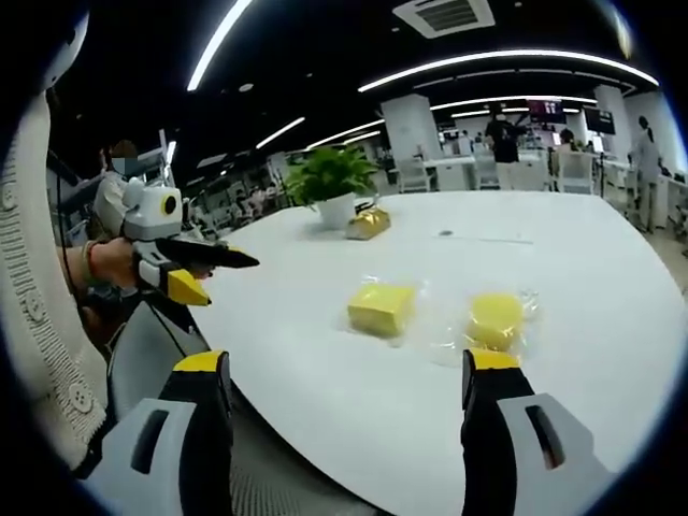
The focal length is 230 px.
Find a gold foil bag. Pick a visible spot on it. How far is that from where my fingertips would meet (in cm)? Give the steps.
Where the fingertips would meet: at (364, 347), depth ~ 12.8 cm
Gold foil bag: at (371, 220), depth ~ 71.6 cm
Forward = object depth - fingertip depth = 71.6 - 12.8 = 58.8 cm
Right of the fingertips ~ 7.1 cm
Down from the fingertips ~ -16.5 cm
Straight-line distance = sqrt(forward**2 + right**2 + down**2) = sqrt(58.8**2 + 7.1**2 + (-16.5)**2) = 61.5 cm
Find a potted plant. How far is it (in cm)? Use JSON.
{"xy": [328, 182], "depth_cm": 80.6}
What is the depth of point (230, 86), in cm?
250.9
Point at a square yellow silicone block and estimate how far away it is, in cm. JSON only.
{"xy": [381, 309], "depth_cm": 31.5}
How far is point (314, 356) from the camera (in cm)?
31.3
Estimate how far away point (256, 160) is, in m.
4.953
